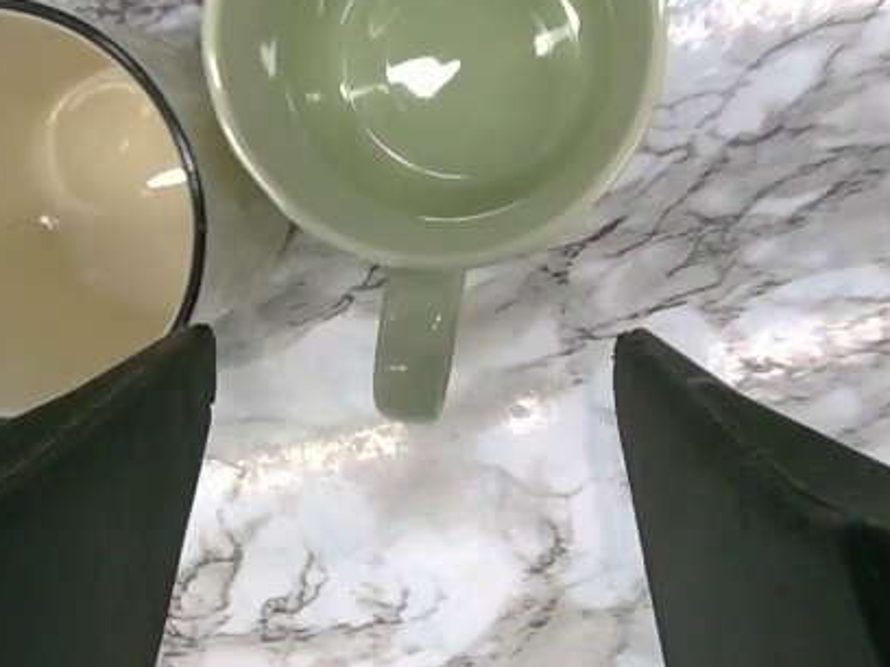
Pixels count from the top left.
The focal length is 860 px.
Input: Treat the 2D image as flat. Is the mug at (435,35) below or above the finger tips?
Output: above
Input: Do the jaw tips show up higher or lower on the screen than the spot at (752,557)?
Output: higher
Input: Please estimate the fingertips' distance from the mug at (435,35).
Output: 0.116 metres
